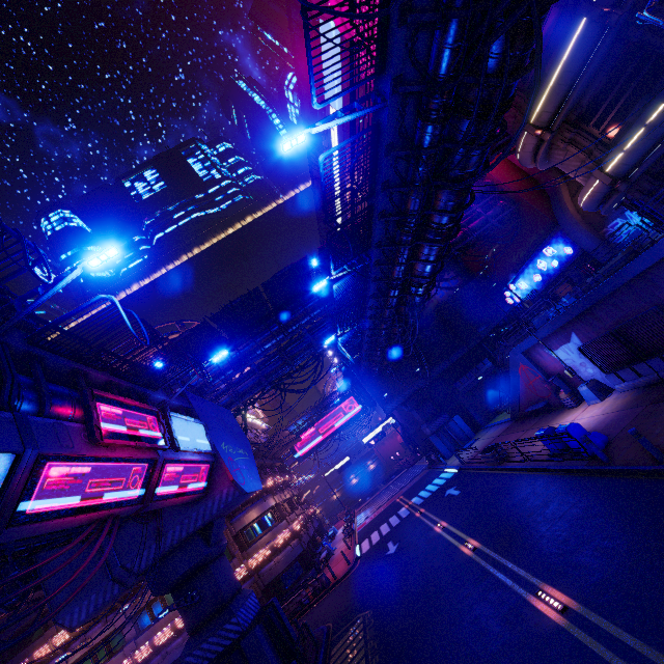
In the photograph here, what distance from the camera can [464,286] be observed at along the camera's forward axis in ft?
134

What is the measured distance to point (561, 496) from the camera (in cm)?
1240

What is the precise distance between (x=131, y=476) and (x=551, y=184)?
35.9 m

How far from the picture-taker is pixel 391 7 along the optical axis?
4898 mm

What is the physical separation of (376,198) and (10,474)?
42.1ft

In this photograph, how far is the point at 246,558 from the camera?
2758cm

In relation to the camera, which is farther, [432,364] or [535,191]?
[432,364]

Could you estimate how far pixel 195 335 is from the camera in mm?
24219

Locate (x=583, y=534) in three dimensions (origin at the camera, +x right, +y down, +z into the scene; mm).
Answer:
(7329, 5909, 9672)

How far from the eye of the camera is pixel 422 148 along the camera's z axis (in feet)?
34.7

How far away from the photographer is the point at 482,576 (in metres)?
11.5

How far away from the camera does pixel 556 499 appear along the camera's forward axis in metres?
12.5

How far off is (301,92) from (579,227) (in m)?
38.7

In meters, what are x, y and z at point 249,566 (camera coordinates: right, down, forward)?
(-6.76, 19.27, 27.22)

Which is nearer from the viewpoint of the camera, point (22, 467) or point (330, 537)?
point (22, 467)

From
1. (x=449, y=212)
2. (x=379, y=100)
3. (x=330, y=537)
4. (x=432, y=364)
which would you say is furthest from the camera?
(x=330, y=537)

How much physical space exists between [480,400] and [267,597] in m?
27.3

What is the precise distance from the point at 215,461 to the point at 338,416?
135ft

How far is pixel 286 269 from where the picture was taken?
2486 cm

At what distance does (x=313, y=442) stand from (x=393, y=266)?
1733 inches

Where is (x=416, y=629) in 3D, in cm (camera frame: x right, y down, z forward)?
(293, 1031, 1152)

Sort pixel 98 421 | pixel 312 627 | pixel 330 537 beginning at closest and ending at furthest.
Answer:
pixel 98 421 → pixel 312 627 → pixel 330 537

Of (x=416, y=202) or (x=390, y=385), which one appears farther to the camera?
(x=390, y=385)
